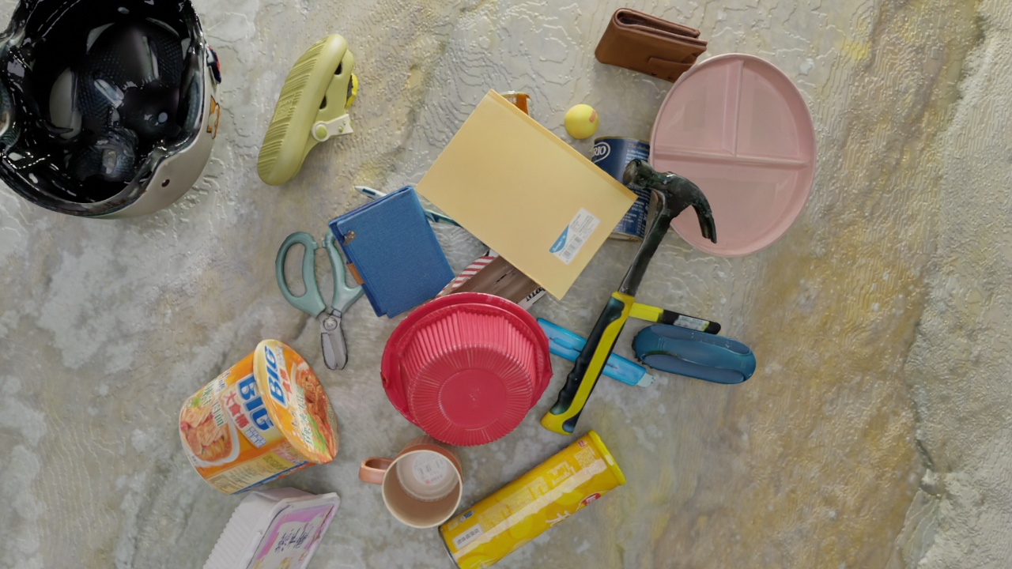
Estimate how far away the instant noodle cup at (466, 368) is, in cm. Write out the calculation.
Edge pixels: (380, 370), (552, 371)
Physical span ≈ 18.8 cm
Span in the image = √((552 - 380)² + (371 - 370)²) = 172 px
Focal length ≈ 730 px
Depth = focal length · physical span / span in the image = 730 · 18.8 / 172 = 79.8 cm
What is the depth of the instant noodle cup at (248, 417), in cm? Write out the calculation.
Edge pixels: (186, 455), (323, 388)
Physical span ≈ 16.6 cm
Span in the image = √((323 - 186)² + (455 - 388)²) = 153 px
Depth = focal length · physical span / span in the image = 730 · 16.6 / 153 = 79.2 cm
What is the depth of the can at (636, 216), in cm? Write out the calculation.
Edge pixels: (619, 137), (625, 239)
Physical span ≈ 11.9 cm
Span in the image = √((625 - 619)² + (239 - 137)²) = 102 px
Depth = focal length · physical span / span in the image = 730 · 11.9 / 102 = 85.2 cm
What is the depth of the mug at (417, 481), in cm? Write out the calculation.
Edge pixels: (358, 476), (462, 476)
Physical span ≈ 11.5 cm
Span in the image = 462 - 358 = 104 px
Depth = focal length · physical span / span in the image = 730 · 11.5 / 104 = 80.7 cm
